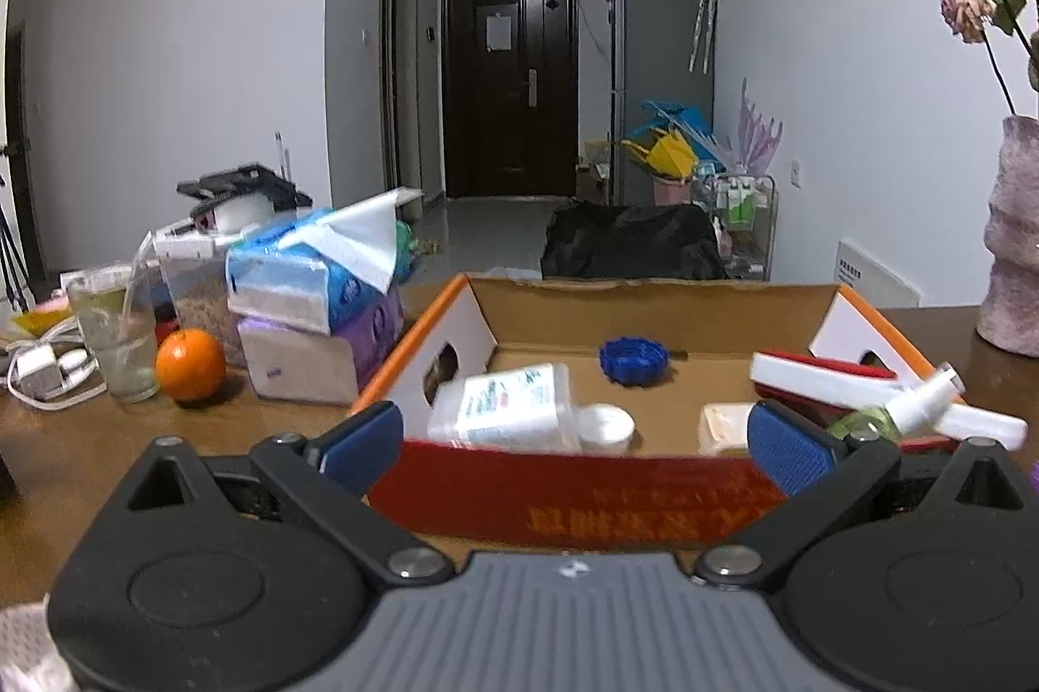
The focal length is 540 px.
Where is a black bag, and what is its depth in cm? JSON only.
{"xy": [593, 241], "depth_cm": 148.4}
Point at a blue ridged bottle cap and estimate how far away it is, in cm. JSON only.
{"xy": [629, 362], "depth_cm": 40.8}
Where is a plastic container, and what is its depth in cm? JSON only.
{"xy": [516, 410], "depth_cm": 28.6}
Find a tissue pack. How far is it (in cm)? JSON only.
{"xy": [291, 365], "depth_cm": 35.8}
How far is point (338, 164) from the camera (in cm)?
256.9
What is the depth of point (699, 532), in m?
0.240
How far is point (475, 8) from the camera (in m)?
4.176
